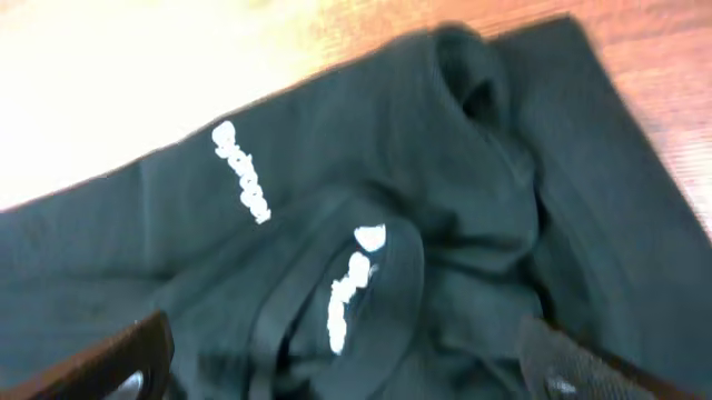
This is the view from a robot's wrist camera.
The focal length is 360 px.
[request] Is the gripper's aim off the black garment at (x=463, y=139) by no more than 3.5 centimetres? Return a boolean.
[reply] False
[request] tcp to the black garment along the approach axis, how far
Use cm. Digits only.
[reply] 9.5
